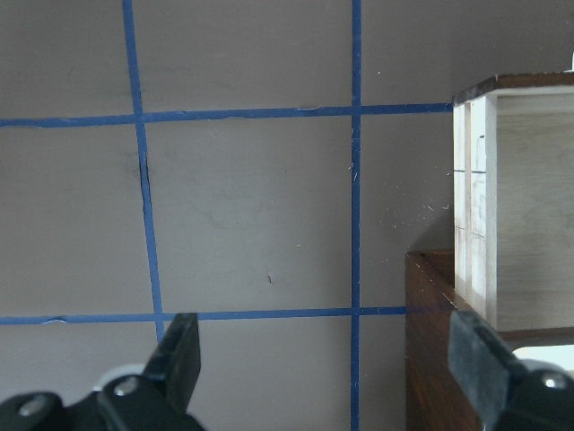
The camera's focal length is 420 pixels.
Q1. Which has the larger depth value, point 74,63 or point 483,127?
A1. point 74,63

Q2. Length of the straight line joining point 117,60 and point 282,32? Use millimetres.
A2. 179

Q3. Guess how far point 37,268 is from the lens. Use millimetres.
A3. 496

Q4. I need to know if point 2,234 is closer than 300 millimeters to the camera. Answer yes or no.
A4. no

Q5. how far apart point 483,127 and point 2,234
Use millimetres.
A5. 519

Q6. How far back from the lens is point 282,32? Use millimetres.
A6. 443

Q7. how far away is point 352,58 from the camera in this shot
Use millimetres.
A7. 449

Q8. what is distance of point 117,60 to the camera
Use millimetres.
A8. 448

